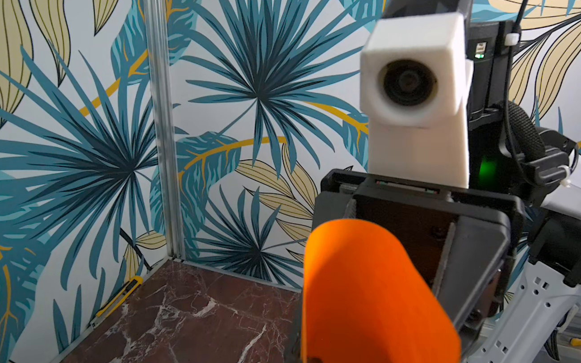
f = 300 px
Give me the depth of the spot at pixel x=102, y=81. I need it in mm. 642 mm
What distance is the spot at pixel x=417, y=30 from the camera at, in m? 0.100 m
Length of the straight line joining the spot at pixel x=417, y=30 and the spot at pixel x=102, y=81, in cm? 70.3 cm
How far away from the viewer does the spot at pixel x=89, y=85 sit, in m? 0.613 m
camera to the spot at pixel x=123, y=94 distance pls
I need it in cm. 69.8 cm
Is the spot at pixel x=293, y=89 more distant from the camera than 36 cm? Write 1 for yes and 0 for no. 1
